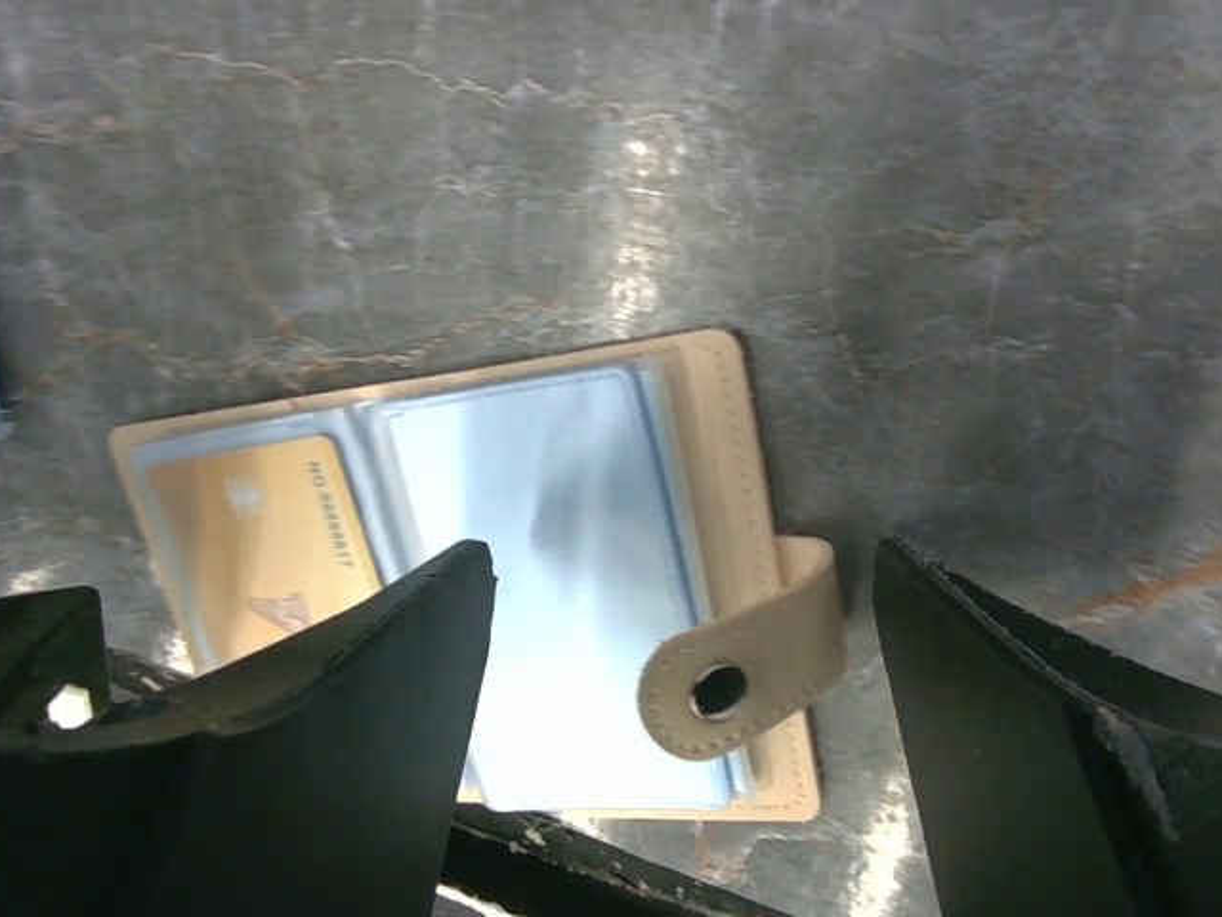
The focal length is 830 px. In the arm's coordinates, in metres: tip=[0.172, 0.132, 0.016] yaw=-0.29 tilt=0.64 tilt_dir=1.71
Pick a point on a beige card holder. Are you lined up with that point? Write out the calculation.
Beige card holder: pixel (770, 635)
Going straight down, the gripper lands at: (706, 528)
Error right in the image ≈ 0.016 m
Error up in the image ≈ -0.012 m
Image right, in the arm's axes = (cos(yaw), sin(yaw)) = (cos(-0.29), sin(-0.29)) = (0.958, -0.286)
Image up, in the arm's axes = (-sin(yaw), cos(yaw)) = (0.286, 0.958)
Move = error right × image right + error up × image up = 0.016 × (0.958, -0.286) + (-0.012) × (0.286, 0.958) = (0.012, -0.016) m
Target = tip + move = (0.172, 0.132) + (0.012, -0.016) = (0.184, 0.116) m
Length of the move = √(0.012² + (-0.016)²) = 0.02000 m
Lined up (within 0.02 m)? 0.02000 ≥ 0.02, so no
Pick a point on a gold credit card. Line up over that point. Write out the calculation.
Gold credit card: pixel (258, 507)
Going straight down, the gripper lands at: (706, 528)
Error right in the image ≈ -0.107 m
Error up in the image ≈ -0.005 m (measured in the arm's xy plane; from this camera angle, the point appears above the landing spot)
Image right, in the arm's axes = (cos(yaw), sin(yaw)) = (cos(-0.29), sin(-0.29)) = (0.958, -0.286)
Image up, in the arm's axes = (-sin(yaw), cos(yaw)) = (0.286, 0.958)
Move = error right × image right + error up × image up = -0.107 × (0.958, -0.286) + (-0.005) × (0.286, 0.958) = (-0.104, 0.026) m
Target = tip + move = (0.172, 0.132) + (-0.104, 0.026) = (0.068, 0.158) m
Length of the move = √((-0.104)² + 0.026²) = 0.107 m
Lined up to begin with (within 0.02 m)? 0.107 ≥ 0.02, so no
